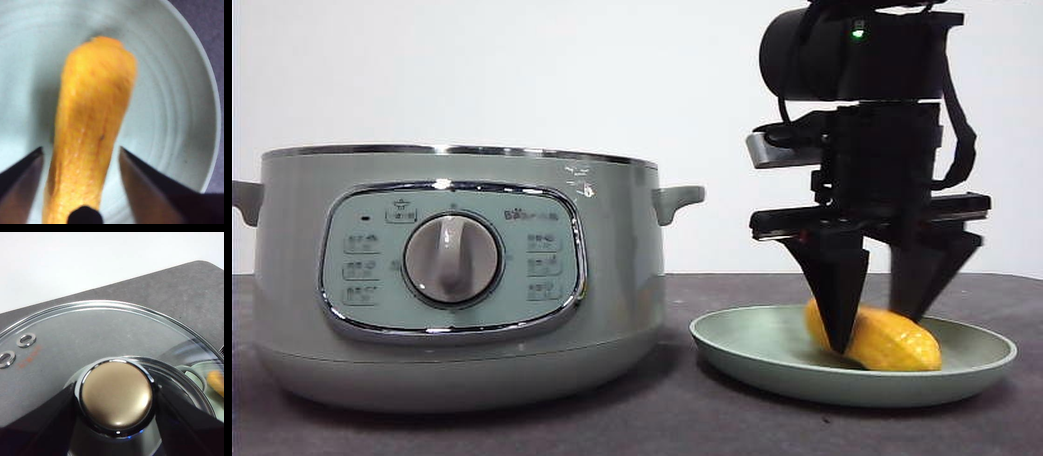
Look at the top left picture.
planar end effector move to the corn near (92, 131): 0.6 centimetres right, then 2.3 centimetres up
